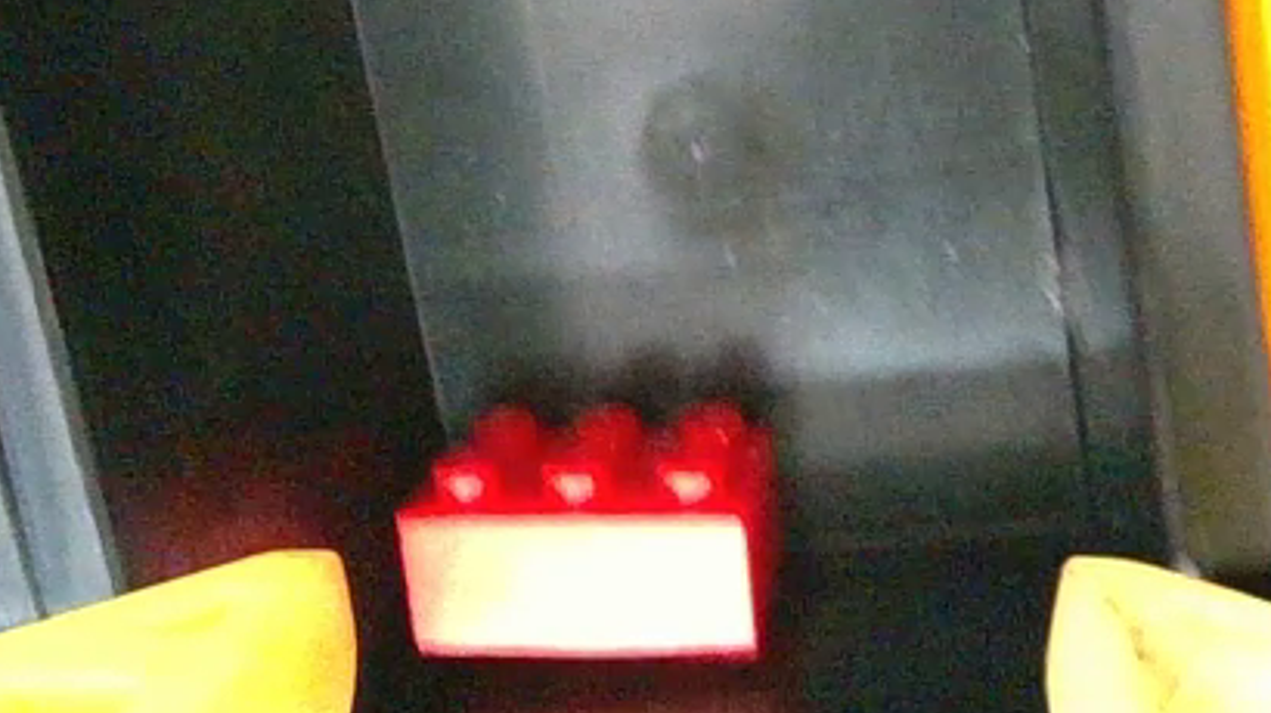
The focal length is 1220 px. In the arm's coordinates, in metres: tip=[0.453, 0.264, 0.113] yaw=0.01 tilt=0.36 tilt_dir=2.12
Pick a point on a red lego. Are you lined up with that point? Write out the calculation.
Red lego: pixel (590, 537)
Spot straight below the gripper: (814, 312)
Offset right in the image ≈ -0.026 m
Offset up in the image ≈ -0.024 m
Image right, in the arm's axes = (cos(yaw), sin(yaw)) = (cos(0.01), sin(0.01)) = (1.000, 0.010)
Image up, in the arm's axes = (-sin(yaw), cos(yaw)) = (-0.010, 1.000)
Move = offset right × image right + offset up × image up = -0.026 × (1.000, 0.010) + (-0.024) × (-0.010, 1.000) = (-0.026, -0.024) m
New position = tip + move = (0.453, 0.264) + (-0.026, -0.024) = (0.427, 0.240) m
Length of the move = √((-0.026)² + (-0.024)²) = 0.035 m
Lined up (within 0.02 m)? 0.035 ≥ 0.02, so no
